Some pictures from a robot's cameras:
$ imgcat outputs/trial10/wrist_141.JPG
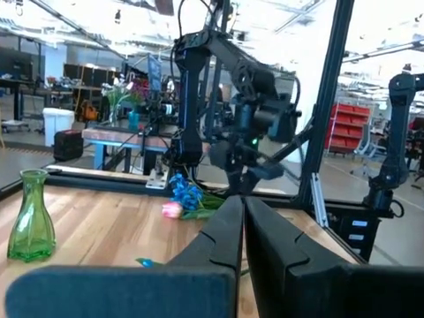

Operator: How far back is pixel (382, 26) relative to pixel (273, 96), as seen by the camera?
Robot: 3.89m.
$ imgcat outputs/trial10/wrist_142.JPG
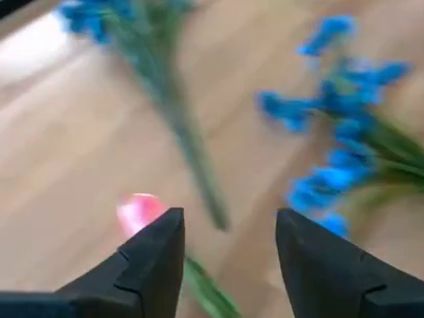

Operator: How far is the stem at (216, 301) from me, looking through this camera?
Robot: 0.24m.
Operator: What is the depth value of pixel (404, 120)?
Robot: 0.34m.
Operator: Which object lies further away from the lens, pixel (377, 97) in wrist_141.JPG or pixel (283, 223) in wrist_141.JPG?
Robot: Pixel (377, 97) in wrist_141.JPG.
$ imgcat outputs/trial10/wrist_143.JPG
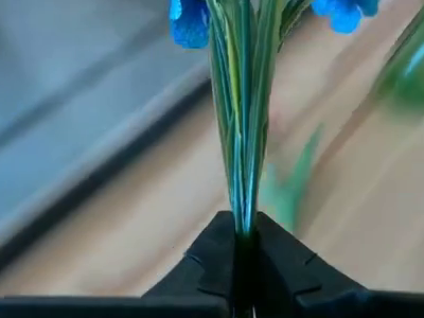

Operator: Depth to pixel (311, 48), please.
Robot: 0.42m.
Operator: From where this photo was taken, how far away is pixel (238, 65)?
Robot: 0.10m.
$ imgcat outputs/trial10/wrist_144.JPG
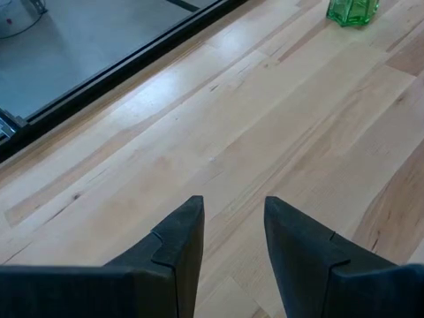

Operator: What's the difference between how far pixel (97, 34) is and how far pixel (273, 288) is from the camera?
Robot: 2.02m.
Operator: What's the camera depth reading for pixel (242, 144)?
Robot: 0.30m.
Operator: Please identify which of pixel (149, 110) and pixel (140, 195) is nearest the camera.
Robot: Pixel (140, 195).
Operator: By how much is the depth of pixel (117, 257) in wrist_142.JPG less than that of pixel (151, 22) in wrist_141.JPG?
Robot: 4.74m.
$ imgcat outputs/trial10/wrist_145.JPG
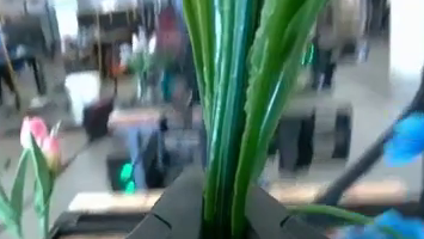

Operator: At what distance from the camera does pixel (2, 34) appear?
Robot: 4.65m.
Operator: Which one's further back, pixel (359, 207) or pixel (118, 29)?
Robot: Pixel (118, 29).
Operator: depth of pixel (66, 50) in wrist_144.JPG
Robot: 2.18m.
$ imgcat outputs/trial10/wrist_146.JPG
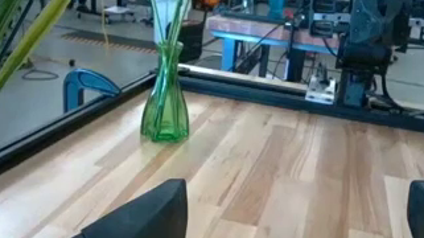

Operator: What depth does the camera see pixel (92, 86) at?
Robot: 0.71m.
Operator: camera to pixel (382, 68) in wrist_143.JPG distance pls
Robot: 0.35m.
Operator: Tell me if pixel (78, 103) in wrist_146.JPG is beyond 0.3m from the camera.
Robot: Yes.
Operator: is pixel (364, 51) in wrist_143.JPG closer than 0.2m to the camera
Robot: No.
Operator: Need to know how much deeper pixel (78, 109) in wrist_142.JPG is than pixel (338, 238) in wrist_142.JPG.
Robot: 0.23m.
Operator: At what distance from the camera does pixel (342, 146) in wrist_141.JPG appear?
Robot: 4.85m.
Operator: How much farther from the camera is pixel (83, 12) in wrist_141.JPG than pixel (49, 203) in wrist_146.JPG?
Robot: 4.29m.
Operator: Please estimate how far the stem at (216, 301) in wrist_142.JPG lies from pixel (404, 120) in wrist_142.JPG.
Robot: 0.25m.
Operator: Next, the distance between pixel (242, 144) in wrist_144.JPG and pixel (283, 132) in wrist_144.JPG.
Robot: 0.05m.
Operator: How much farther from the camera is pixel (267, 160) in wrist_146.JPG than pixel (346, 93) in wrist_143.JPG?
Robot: 0.20m.
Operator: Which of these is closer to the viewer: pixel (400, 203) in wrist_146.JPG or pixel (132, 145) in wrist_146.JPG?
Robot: Pixel (400, 203) in wrist_146.JPG.
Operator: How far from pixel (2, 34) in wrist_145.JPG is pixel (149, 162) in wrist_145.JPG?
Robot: 3.59m.
